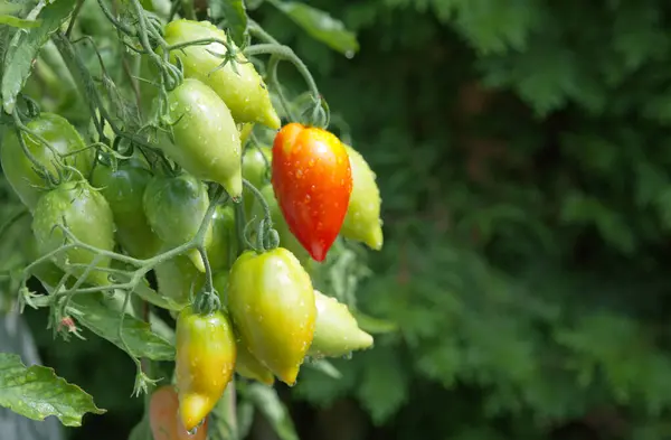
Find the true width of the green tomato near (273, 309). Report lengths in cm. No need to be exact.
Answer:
About 4 cm
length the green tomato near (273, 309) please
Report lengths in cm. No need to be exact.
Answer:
About 6 cm
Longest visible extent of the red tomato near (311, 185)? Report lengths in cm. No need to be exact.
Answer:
About 6 cm
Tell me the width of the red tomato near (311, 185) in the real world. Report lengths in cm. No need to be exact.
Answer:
About 4 cm
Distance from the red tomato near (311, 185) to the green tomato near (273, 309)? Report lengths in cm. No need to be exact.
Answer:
About 6 cm
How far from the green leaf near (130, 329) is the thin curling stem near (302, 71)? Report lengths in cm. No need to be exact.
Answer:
About 15 cm
